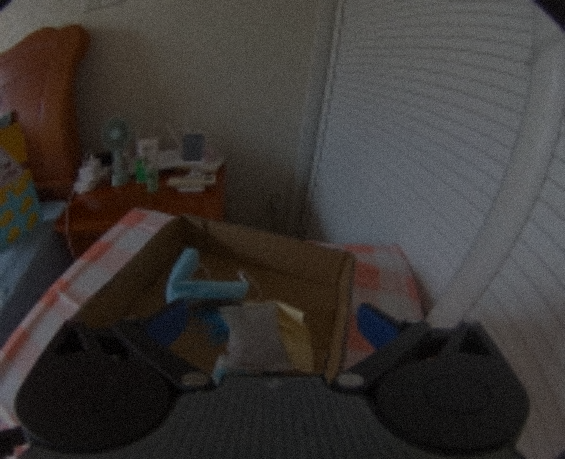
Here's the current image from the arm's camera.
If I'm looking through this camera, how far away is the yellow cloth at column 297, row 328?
I'd estimate 27.8 centimetres.
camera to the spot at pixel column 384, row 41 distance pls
The depth is 42.5 centimetres.
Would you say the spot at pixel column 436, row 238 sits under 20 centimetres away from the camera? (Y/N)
N
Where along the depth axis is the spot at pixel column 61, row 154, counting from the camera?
It's about 57.4 centimetres away.
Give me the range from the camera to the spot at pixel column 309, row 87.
Looks like 78.9 centimetres.
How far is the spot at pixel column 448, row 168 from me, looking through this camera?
That's 33.0 centimetres.
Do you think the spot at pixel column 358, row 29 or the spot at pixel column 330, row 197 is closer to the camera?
The spot at pixel column 358, row 29 is closest.
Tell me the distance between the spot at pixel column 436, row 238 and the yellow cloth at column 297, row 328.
Best guess: 27.3 centimetres.
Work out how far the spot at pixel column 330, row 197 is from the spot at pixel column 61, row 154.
approx 87.5 centimetres
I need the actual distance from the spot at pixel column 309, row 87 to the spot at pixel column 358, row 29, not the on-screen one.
Approximately 29.7 centimetres.
